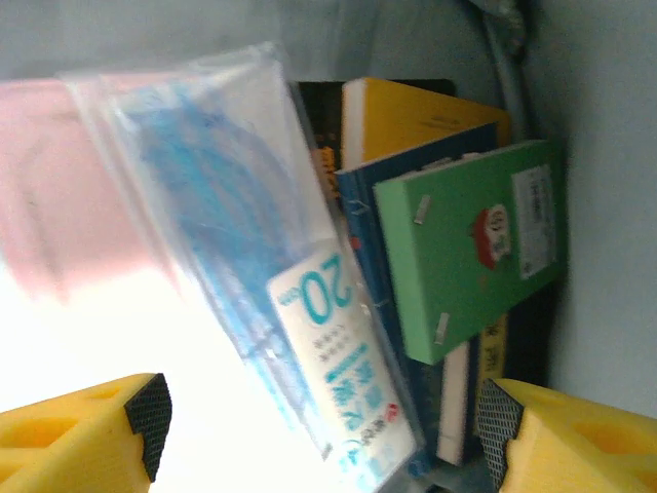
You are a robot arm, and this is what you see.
camera to the spot at pixel x=100, y=430 distance pls
1) 67 mm 2) 36 mm 3) 11 mm 4) 20 mm
1)

How far into the scene is the green notebook seen at x=472, y=247, counting from the camera?
1) 359 mm 2) 625 mm 3) 206 mm 4) 119 mm
3)

Say the depth of the yellow book seen at x=411, y=113.
1) 461 mm 2) 141 mm 3) 209 mm 4) 311 mm
3)

If you measured from the camera, would the spot at pixel x=418, y=283 or the spot at pixel x=115, y=463 be closer?
1) the spot at pixel x=418, y=283 2) the spot at pixel x=115, y=463
2)

Estimate the true distance between the spot at pixel x=475, y=260 and the yellow book seen at x=411, y=113.
1) 83 mm 2) 22 mm 3) 12 mm 4) 43 mm
1)

